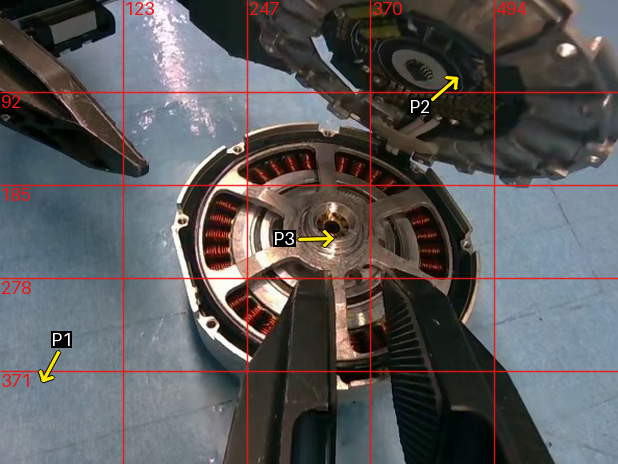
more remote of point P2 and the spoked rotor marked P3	the spoked rotor marked P3
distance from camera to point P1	5.0 inches
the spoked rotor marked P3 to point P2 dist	2.1 inches
